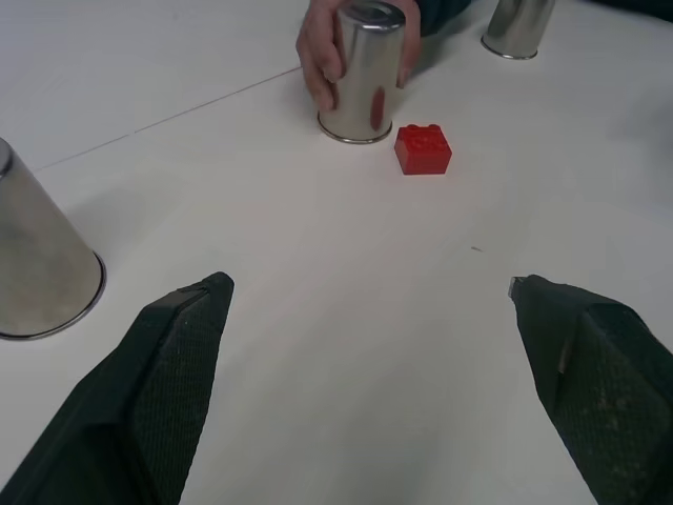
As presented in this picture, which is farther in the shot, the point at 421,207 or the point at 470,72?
the point at 470,72

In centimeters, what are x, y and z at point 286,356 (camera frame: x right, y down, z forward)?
(-2.5, 5.0, 20.4)

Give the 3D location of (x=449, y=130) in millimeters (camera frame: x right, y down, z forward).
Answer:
(92, -101, 338)

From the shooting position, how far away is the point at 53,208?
19.3cm

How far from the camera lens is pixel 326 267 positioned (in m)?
0.24

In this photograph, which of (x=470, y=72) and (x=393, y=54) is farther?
(x=470, y=72)

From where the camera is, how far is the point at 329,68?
286 mm

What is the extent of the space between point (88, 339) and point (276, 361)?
9.5 centimetres

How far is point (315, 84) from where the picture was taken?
0.987 ft

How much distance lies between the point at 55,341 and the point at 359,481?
16.1cm

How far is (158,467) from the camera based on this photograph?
62mm

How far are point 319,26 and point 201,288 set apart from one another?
24.7cm

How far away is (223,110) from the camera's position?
33.1cm

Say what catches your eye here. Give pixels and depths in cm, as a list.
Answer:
- block (423, 148): 29.1 cm
- cup (362, 73): 29.1 cm

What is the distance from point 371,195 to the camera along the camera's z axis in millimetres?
285

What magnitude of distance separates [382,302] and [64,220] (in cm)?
16.7

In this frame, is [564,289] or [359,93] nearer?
[564,289]

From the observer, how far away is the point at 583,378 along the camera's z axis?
2.84 inches
